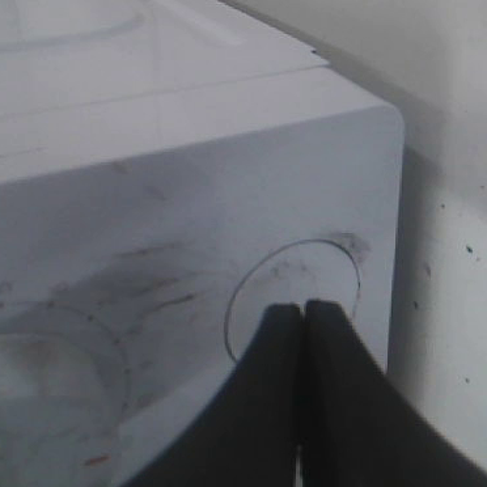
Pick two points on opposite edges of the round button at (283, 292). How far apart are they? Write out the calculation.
True span ≈ 3.3 cm
Endpoints: (225, 318), (353, 263)
Span in the image = √((353 − 225)² + (318 − 263)²) = 139 px
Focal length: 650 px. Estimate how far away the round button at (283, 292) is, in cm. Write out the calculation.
Distance from the camera = focal length × true span ÷ span in the image = 650 × 3.3 ÷ 139 = 15.4 cm
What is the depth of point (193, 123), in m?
0.131
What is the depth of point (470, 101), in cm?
15.3
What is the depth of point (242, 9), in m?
0.256
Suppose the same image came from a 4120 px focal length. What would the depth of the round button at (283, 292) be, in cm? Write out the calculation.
Distance from the camera = focal length × true span ÷ span in the image = 4120 × 3.3 ÷ 139 = 97.8 cm
